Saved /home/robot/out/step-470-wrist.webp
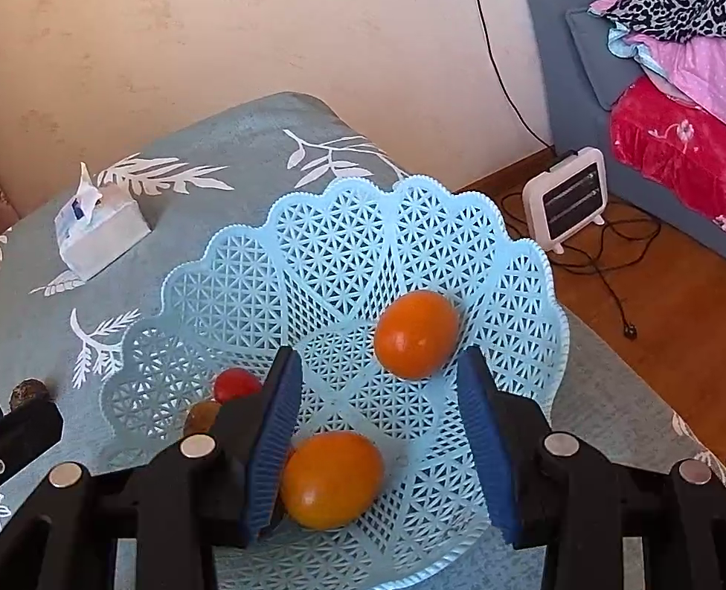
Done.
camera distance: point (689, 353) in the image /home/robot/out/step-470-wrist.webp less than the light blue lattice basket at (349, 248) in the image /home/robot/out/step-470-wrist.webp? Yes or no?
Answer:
No
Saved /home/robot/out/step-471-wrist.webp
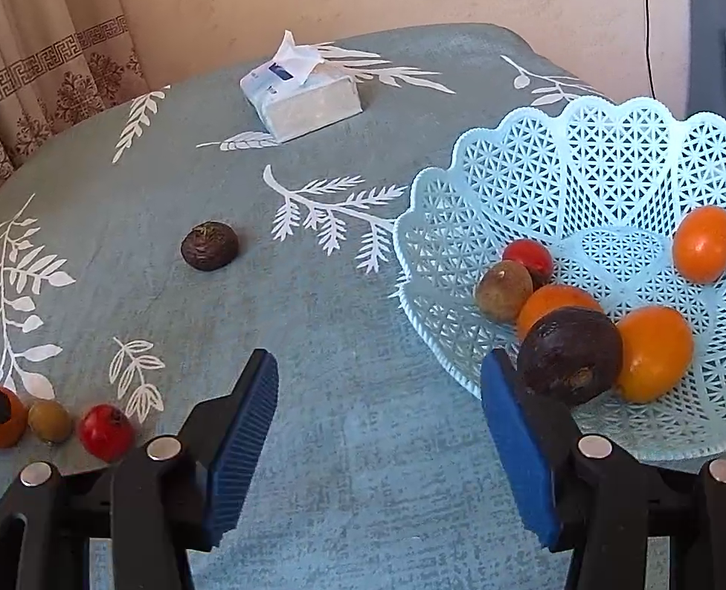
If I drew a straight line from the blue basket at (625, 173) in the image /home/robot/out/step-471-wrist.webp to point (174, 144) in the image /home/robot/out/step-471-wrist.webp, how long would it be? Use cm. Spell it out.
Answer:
Forty-five centimetres
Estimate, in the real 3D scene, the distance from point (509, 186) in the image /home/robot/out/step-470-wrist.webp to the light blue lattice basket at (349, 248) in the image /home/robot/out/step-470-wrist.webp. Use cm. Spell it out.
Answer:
One hundred forty-four centimetres
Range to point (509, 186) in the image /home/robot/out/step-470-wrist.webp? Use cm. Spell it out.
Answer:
One hundred fifty-five centimetres
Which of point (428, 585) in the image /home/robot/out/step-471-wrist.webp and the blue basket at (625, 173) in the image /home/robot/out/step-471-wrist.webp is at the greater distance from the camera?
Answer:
The blue basket at (625, 173) in the image /home/robot/out/step-471-wrist.webp
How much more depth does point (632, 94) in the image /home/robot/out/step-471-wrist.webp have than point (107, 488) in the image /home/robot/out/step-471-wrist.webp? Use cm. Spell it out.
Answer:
One hundred twelve centimetres
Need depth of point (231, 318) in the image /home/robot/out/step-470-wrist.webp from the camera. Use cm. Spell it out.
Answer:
Twenty-six centimetres
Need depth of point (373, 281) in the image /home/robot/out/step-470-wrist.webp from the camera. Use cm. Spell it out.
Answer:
Twenty-five centimetres
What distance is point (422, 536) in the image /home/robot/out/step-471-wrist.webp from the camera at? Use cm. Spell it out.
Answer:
Fifteen centimetres
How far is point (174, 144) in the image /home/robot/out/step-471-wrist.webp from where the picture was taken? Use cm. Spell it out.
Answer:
Forty-seven centimetres
